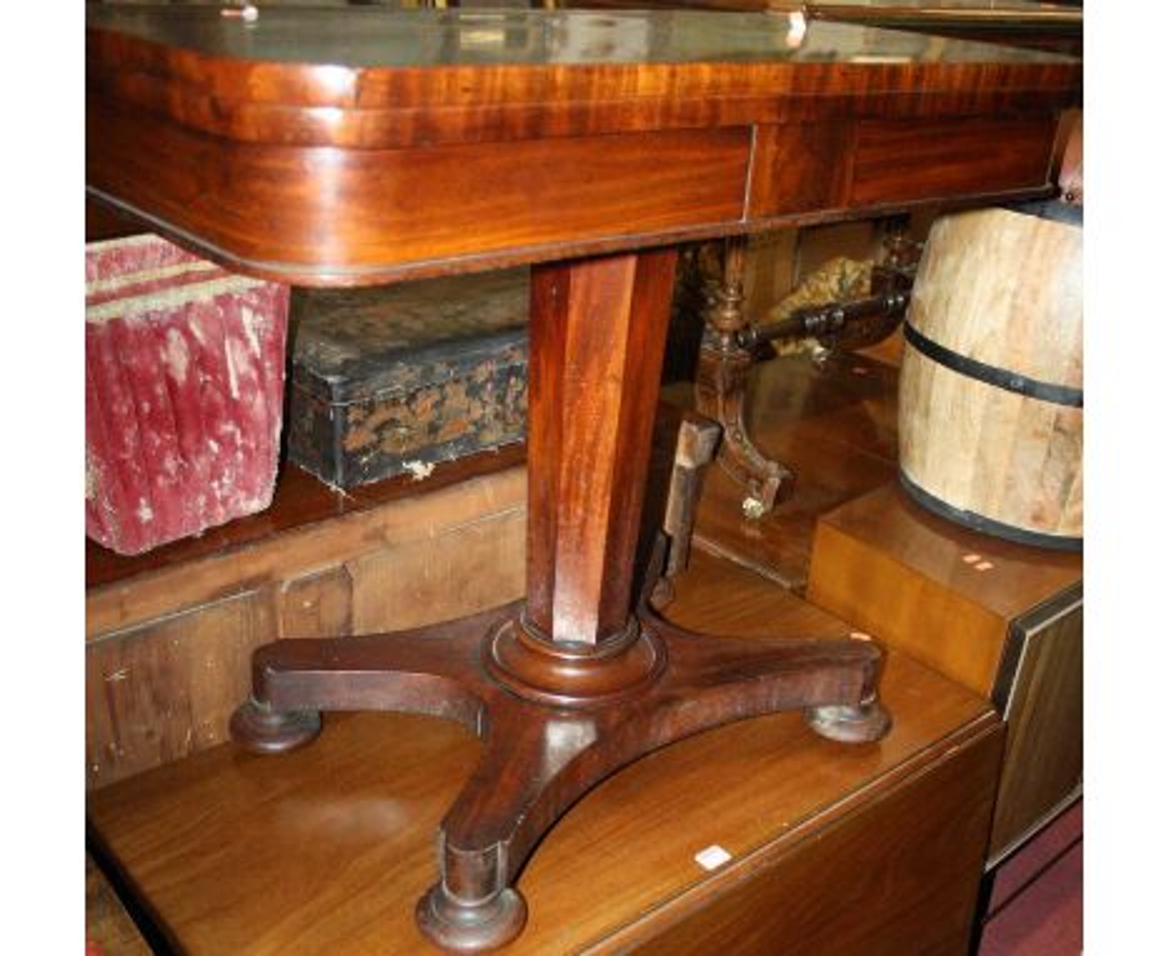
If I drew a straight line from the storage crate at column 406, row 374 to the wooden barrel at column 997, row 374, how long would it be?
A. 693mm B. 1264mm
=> A.
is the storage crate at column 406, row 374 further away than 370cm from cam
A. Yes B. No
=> B.
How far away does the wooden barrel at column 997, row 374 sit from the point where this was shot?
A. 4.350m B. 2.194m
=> B.
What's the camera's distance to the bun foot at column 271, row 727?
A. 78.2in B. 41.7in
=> A.
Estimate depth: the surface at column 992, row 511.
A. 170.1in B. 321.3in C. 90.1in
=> C.
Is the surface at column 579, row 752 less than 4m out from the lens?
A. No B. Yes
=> B.
